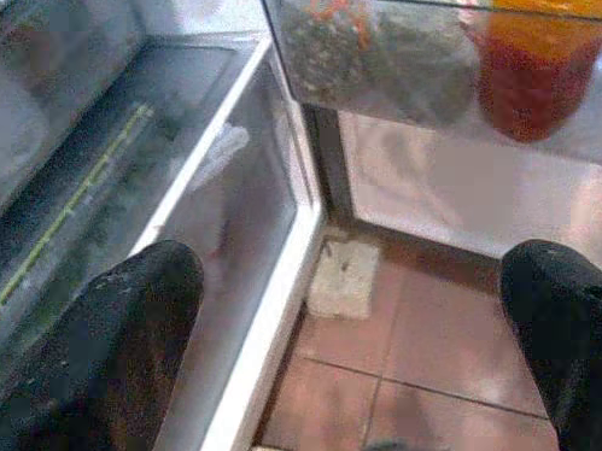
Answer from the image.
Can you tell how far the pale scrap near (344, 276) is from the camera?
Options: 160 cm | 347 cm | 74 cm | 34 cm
74 cm
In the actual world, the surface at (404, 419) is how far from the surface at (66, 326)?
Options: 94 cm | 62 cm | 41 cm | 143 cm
62 cm
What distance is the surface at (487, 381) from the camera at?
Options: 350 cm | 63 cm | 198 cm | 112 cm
63 cm
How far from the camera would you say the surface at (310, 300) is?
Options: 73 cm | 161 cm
73 cm
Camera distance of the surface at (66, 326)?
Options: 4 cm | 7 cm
7 cm
